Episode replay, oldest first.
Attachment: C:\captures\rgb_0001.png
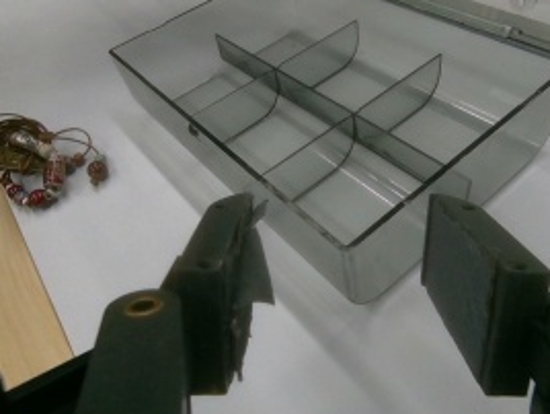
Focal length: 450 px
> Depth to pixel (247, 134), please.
Roughly 24.0 centimetres.
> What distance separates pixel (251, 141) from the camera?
Looks like 23.6 centimetres.
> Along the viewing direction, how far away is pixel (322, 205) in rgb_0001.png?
Pixel (322, 205) in rgb_0001.png sits about 19.9 centimetres away.
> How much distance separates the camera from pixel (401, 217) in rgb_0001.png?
13.6 centimetres.
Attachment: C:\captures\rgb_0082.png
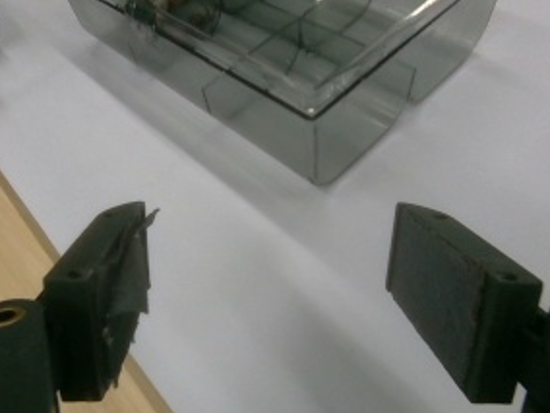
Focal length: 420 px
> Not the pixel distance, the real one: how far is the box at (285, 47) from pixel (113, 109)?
About 9.5 centimetres apart.
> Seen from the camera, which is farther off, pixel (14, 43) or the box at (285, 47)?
Pixel (14, 43) is deeper.
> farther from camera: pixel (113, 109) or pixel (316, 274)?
The farther one is pixel (113, 109).
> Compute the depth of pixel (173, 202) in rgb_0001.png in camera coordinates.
Close to 22.0 centimetres.
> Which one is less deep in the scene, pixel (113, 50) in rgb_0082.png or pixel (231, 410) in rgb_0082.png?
Closer: pixel (231, 410) in rgb_0082.png
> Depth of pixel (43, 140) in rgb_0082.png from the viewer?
The depth is 20.5 centimetres.
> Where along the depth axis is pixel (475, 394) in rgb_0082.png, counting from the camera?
7.6 centimetres.
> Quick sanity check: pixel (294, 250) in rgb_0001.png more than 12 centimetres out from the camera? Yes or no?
yes
